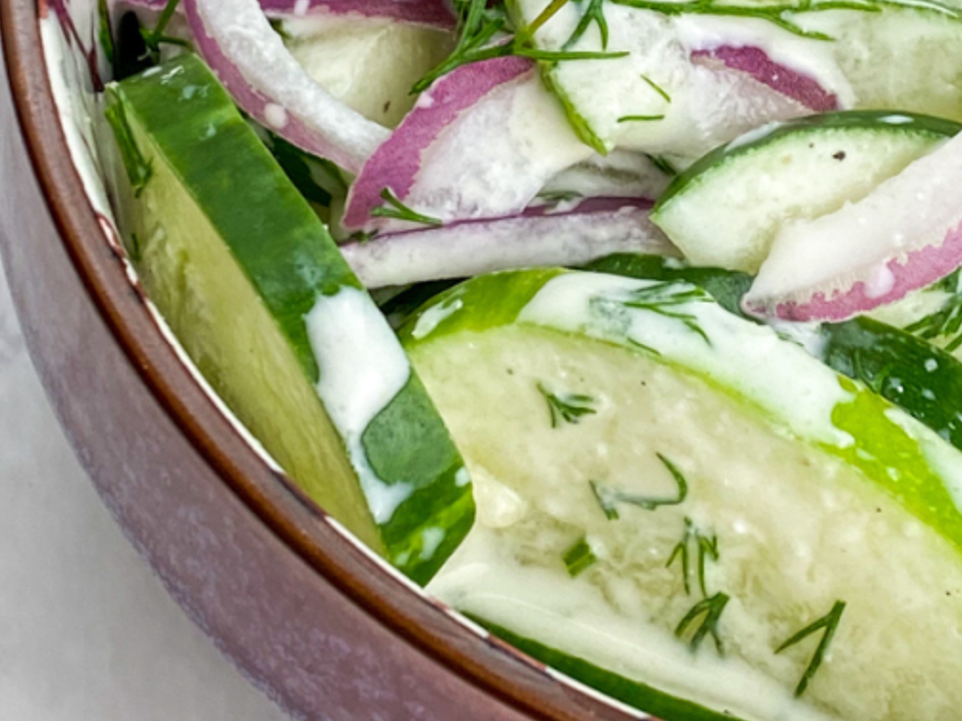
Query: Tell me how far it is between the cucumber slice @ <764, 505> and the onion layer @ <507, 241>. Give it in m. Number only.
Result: 0.025
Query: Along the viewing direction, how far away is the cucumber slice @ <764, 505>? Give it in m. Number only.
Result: 0.173
